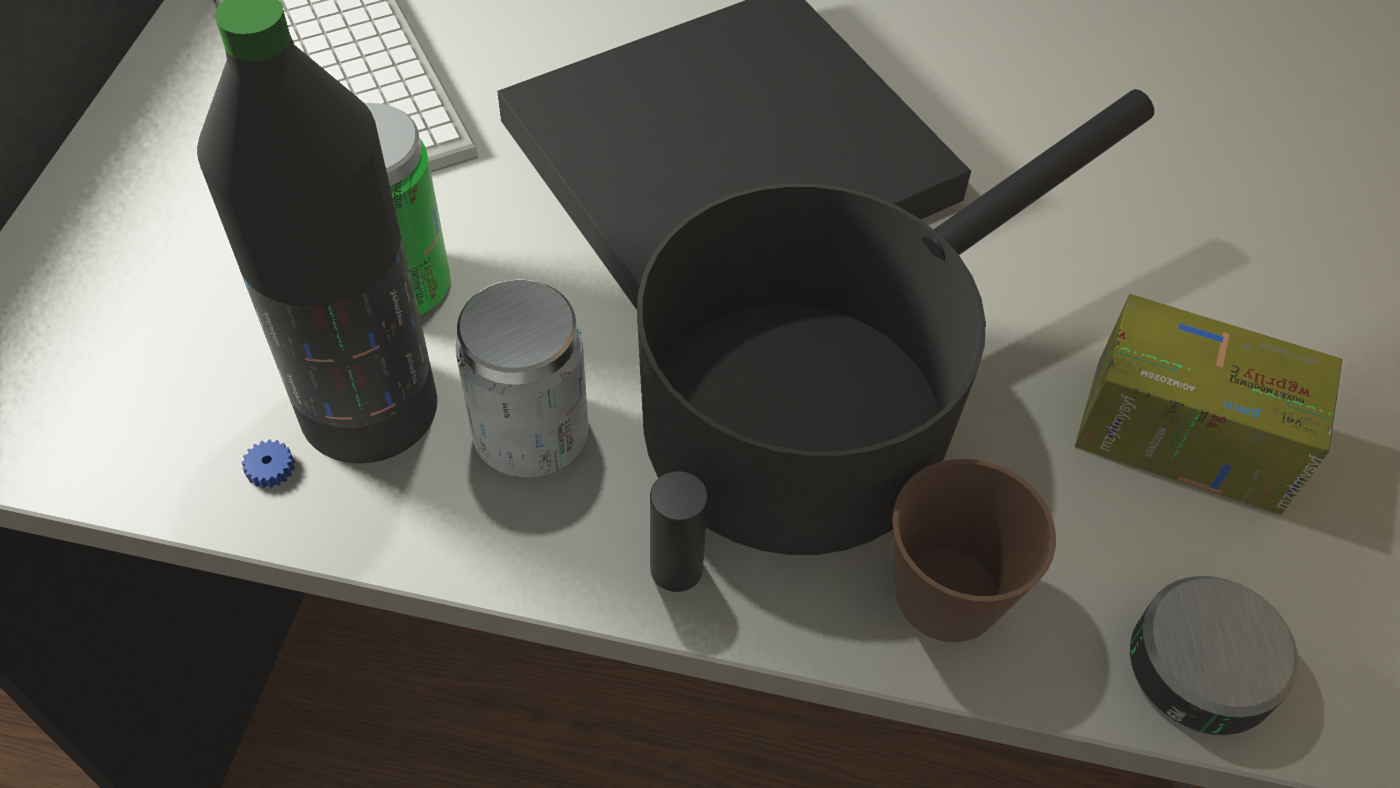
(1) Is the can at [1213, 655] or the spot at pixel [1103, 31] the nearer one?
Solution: the can at [1213, 655]
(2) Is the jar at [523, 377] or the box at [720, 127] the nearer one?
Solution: the jar
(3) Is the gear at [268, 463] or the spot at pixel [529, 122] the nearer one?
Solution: the gear at [268, 463]
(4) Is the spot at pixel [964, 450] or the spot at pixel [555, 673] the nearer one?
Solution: the spot at pixel [964, 450]
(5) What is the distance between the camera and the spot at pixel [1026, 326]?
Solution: 0.910 m
